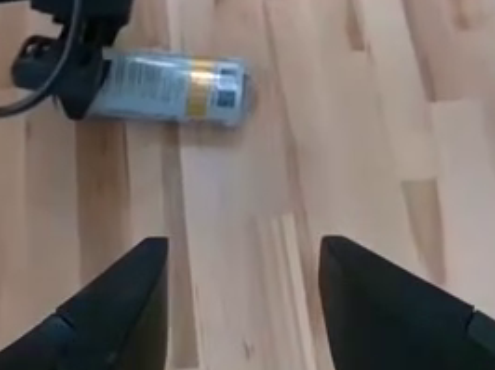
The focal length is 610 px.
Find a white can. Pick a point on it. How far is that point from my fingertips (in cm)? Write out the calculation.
Where the fingertips would meet: at (251, 266), depth ≈ 11.0 cm
White can: at (168, 88), depth ≈ 46.1 cm
Ahead = object depth - fingertip depth = 46.1 - 11.0 = 35.1 cm
Right of the fingertips ≈ -3.1 cm
Down from the fingertips ≈ -7.5 cm
Straight-line distance = √(ahead² + right² + down²) = √(35.1² + (-3.1)² + (-7.5)²) = 36.0 cm
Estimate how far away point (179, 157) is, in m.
0.518
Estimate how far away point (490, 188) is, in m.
0.509
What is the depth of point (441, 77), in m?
0.546
